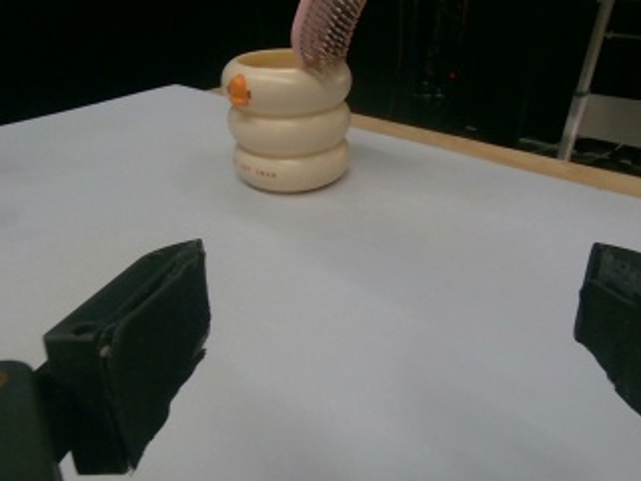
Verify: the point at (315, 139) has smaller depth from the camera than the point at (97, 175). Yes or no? Yes
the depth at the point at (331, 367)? Close to 211 millimeters.
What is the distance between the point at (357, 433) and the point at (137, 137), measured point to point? 424 millimeters
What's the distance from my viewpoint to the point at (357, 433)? Approximately 181 millimeters.
